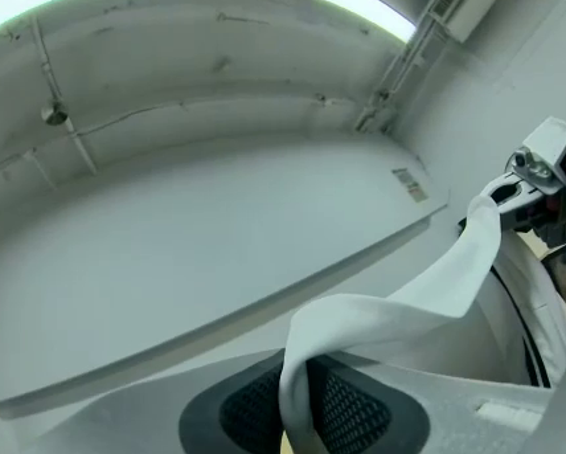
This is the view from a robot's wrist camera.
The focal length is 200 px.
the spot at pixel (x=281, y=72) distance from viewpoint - 1.868 metres
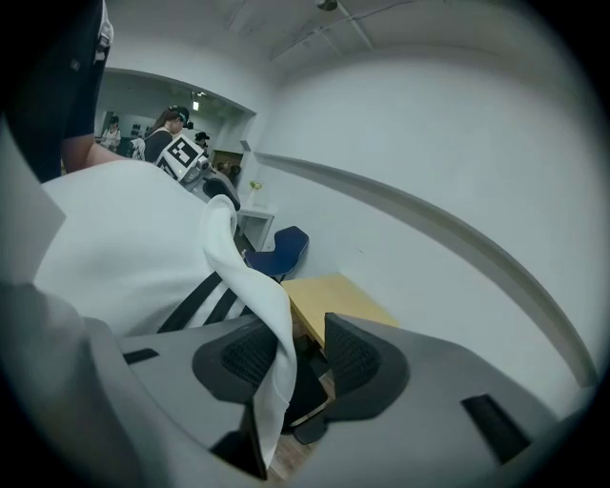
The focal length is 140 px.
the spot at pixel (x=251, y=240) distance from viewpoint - 2.277 metres
